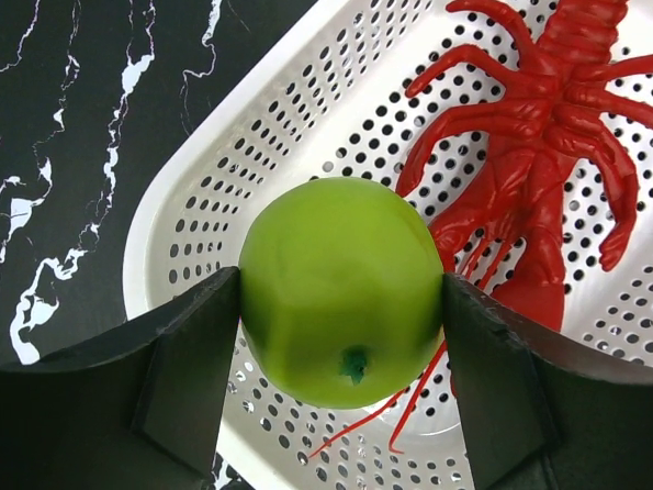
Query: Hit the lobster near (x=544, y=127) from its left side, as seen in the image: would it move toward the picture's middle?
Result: no
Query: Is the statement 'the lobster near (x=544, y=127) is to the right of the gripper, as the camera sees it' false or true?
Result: true
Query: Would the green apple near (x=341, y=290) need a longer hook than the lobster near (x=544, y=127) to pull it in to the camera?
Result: no
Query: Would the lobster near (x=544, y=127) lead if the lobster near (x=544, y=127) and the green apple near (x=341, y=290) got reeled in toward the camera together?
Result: no
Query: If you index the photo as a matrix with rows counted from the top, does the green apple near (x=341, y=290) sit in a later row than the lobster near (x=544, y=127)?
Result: yes
